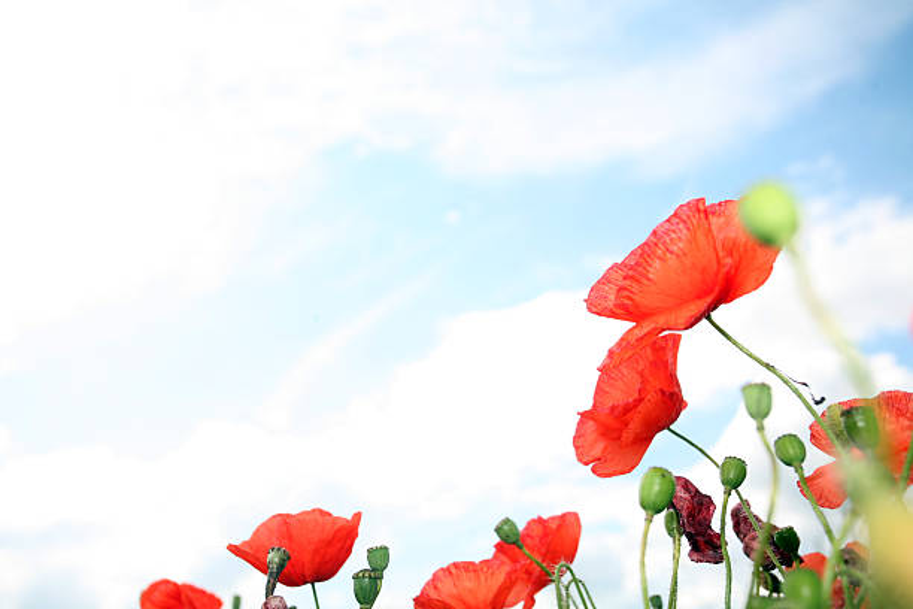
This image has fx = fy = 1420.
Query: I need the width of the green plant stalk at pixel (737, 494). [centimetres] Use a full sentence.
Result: The true width of the green plant stalk at pixel (737, 494) is 0.2 centimetres.
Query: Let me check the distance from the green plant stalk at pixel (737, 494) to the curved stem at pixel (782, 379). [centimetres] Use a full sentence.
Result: As the crow flies, the green plant stalk at pixel (737, 494) to the curved stem at pixel (782, 379) is 8.8 centimetres.
